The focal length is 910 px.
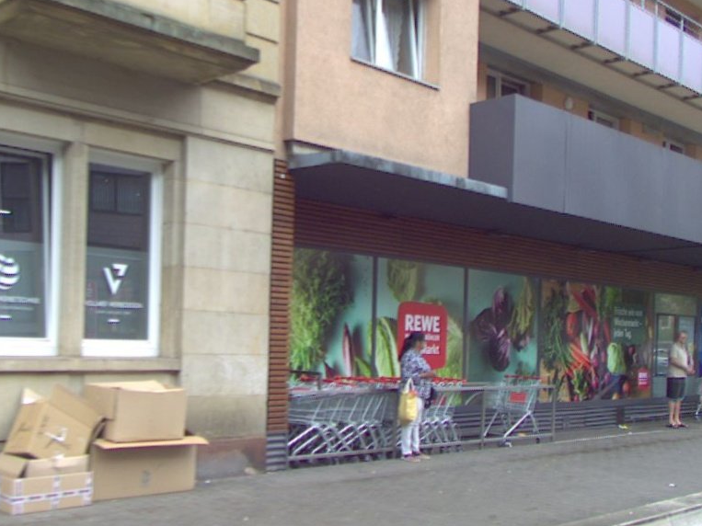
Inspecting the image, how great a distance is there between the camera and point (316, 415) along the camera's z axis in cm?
1061

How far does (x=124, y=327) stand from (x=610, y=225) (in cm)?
892

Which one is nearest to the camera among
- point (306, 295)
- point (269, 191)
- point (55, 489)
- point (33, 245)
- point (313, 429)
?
point (55, 489)

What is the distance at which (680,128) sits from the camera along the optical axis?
814 inches

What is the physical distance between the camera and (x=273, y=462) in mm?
9727

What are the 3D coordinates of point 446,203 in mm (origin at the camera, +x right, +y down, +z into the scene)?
(1226, -742, 12699)

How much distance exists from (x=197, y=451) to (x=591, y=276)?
1067 cm

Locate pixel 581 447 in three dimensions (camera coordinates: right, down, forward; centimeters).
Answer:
(314, 248, 1319)

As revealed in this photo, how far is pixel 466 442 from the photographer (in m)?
13.7

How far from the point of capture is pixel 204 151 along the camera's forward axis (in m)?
9.11

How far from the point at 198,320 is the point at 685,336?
1283 centimetres

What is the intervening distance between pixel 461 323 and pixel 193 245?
248 inches

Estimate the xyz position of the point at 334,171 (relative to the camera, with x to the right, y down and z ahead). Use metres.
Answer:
(-0.20, -0.96, 10.23)

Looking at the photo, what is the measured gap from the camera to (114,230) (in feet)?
36.8

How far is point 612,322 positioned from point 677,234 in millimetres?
2272

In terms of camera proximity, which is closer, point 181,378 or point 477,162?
point 181,378

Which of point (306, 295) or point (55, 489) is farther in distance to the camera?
point (306, 295)

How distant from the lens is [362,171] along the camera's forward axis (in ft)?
33.5

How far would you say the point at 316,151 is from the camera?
32.1 ft

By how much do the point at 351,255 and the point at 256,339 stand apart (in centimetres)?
320

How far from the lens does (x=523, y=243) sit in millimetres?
15547

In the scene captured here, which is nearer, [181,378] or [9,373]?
[9,373]

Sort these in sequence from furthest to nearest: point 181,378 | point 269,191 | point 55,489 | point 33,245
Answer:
point 269,191 > point 181,378 > point 33,245 > point 55,489
